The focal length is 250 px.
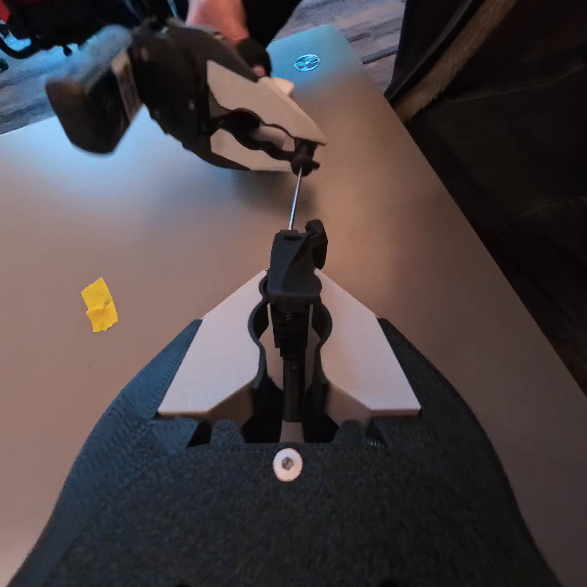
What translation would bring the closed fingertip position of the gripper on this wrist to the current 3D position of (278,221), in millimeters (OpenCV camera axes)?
(-15, -57, 92)

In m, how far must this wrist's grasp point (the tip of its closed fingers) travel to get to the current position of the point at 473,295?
0.147

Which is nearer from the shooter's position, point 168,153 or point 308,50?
point 168,153

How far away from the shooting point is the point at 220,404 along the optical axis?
0.212 ft

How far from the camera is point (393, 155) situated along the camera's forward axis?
0.252 metres

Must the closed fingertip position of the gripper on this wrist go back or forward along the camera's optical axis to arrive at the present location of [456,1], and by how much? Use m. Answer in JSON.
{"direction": "forward", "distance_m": 0.071}

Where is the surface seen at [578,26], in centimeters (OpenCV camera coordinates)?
(24.3, -22.8, 21.0)

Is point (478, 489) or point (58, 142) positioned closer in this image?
point (478, 489)

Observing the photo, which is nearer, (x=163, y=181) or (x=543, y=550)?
(x=543, y=550)

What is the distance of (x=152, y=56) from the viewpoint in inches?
7.26

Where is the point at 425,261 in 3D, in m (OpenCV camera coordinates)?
(0.111, -0.027, 0.208)

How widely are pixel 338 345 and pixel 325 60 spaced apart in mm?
403

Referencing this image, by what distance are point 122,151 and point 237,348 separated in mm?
370

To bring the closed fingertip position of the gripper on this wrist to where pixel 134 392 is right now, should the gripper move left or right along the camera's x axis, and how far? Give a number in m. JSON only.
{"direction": "left", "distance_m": 0.044}

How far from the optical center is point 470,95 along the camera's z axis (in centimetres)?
28.1

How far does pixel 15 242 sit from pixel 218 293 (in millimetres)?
269

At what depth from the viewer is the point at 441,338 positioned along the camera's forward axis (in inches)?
7.27

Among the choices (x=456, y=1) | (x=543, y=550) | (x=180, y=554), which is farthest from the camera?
(x=456, y=1)

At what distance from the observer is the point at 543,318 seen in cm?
20.5

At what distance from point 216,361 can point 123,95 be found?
0.218 m

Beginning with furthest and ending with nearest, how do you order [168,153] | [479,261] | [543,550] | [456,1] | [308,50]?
[308,50]
[168,153]
[456,1]
[479,261]
[543,550]

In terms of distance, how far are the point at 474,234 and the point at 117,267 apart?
1.107ft

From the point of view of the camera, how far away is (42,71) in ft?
6.091

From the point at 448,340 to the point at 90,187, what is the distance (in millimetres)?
417

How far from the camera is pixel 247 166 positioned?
228mm

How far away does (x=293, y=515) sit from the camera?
0.043 metres

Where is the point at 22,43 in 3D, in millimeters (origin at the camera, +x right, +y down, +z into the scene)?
(-1528, -1407, 1387)
